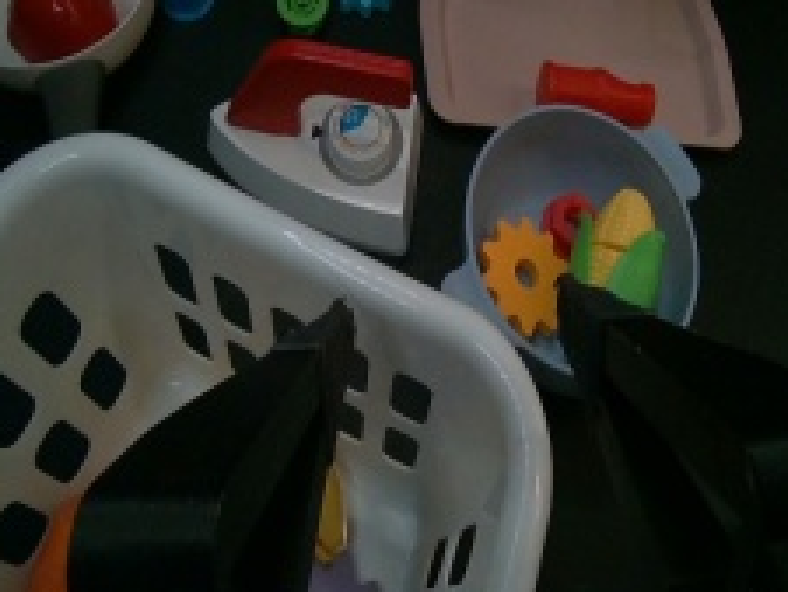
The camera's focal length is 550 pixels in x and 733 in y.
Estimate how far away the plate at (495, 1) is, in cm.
44.4
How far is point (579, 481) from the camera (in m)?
0.307
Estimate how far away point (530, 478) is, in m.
0.164
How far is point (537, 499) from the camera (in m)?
0.162
